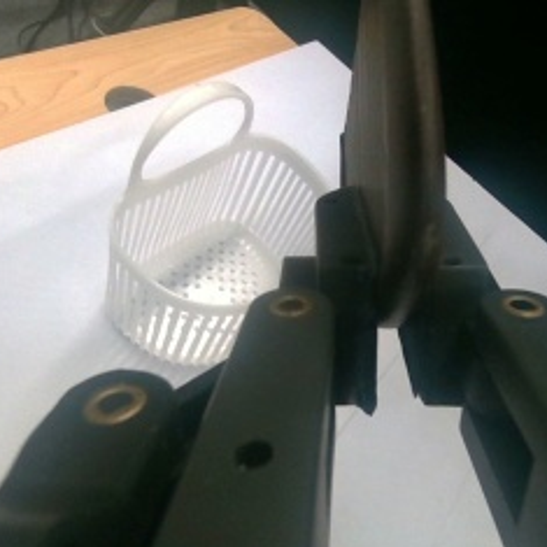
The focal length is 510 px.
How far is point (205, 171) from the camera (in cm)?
30.0
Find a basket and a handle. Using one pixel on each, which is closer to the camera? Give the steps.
Basket: pixel (212, 219), depth ≈ 36.8 cm
Handle: pixel (205, 94), depth ≈ 24.5 cm
Compare the depths: 24.5 < 36.8
Closer to the camera: handle
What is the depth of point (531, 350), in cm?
6.9
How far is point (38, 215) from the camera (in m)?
0.327
